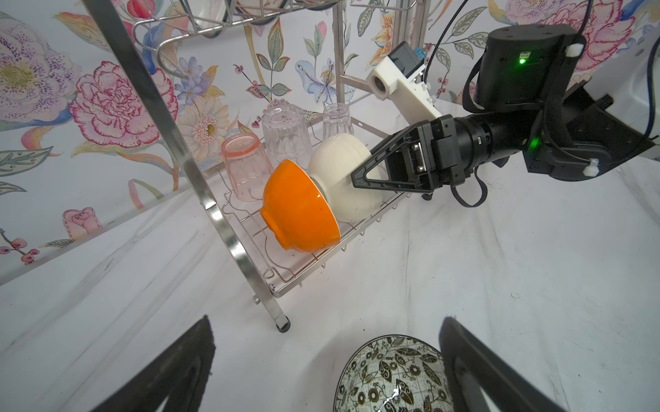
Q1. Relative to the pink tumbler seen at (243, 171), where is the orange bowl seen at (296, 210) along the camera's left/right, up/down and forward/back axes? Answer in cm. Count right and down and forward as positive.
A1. 8.9, 4.9, -9.6

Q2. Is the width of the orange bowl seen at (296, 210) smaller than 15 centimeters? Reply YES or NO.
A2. YES

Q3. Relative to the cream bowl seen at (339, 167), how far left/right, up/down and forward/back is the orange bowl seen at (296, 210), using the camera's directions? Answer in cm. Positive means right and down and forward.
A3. -4.7, 4.6, -3.0

